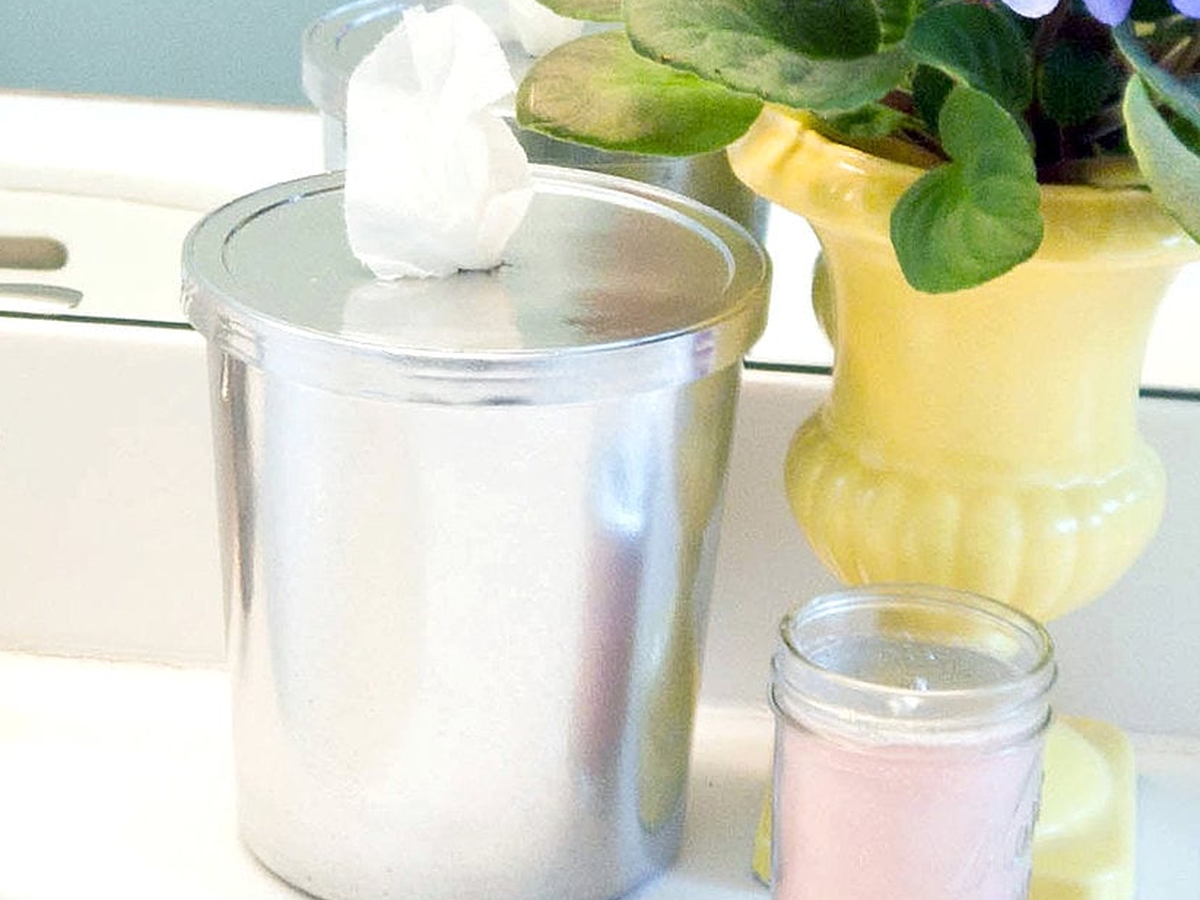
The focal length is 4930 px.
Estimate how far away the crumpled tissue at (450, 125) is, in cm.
122.3
